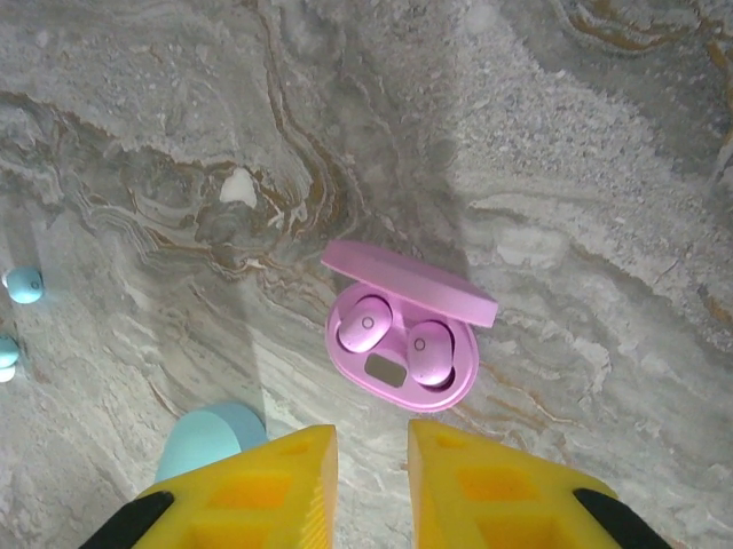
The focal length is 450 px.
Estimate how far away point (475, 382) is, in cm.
16.9
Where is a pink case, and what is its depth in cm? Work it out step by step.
Position in the image: (401, 344)
Opposite edges: (331, 308), (477, 355)
Apparent size = sqrt((477 - 331)^2 + (355 - 308)^2) = 153 px
Real size: about 5.7 cm
Distance = focal length * real size / apparent size = 450 * 5.7 / 153 = 16.8 cm
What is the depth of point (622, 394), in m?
0.15
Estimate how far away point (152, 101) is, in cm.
23.4
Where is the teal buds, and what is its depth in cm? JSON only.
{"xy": [21, 285], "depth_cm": 24.6}
